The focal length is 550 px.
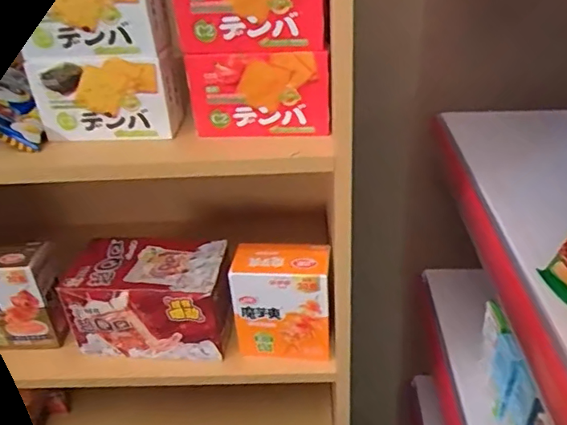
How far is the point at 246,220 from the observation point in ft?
3.378

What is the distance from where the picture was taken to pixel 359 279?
130.8 centimetres

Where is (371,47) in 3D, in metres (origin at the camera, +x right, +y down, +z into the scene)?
(0.165, -0.310, 1.025)

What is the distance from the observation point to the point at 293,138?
0.593m

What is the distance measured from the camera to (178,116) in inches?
24.61

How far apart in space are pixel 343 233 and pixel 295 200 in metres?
0.357

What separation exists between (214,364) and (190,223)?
367 mm

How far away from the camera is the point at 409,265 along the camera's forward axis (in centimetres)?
126.8

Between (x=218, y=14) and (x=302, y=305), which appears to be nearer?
(x=218, y=14)

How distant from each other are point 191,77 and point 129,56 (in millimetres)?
68

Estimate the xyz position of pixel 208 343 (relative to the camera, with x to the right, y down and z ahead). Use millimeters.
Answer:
(-101, 177, 733)

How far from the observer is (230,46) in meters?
0.553

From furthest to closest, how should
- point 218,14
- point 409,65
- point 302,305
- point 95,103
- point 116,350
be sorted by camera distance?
1. point 409,65
2. point 116,350
3. point 302,305
4. point 95,103
5. point 218,14

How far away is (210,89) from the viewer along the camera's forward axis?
577mm

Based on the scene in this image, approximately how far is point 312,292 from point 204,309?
14.2 cm

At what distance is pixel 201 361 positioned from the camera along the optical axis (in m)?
0.746

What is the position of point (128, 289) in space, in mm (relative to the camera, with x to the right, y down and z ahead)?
(-199, 98, 697)

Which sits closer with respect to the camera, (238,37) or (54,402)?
(238,37)

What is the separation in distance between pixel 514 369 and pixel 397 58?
60.4 cm

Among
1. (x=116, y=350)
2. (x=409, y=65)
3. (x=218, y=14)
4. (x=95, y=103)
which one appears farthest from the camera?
(x=409, y=65)

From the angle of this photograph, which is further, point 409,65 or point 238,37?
point 409,65

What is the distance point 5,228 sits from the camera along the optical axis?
1.042m

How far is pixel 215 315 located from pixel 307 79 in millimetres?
329
